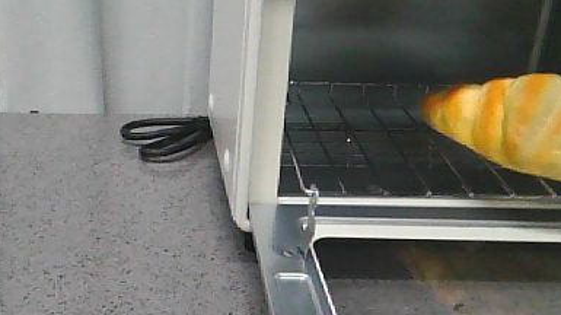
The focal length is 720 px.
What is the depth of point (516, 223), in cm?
43.5
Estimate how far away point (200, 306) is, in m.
0.417
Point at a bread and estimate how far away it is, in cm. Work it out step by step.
Pixel: (534, 124)
Edge pixels: (529, 172), (548, 74)
Size in pixels = sqrt((548 - 529)**2 + (172 - 74)**2) = 100 px
True size ~ 5.9 cm
Depth = focal length * true size / size in pixels = 720 * 5.9 / 100 = 42.5 cm
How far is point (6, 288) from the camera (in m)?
0.431
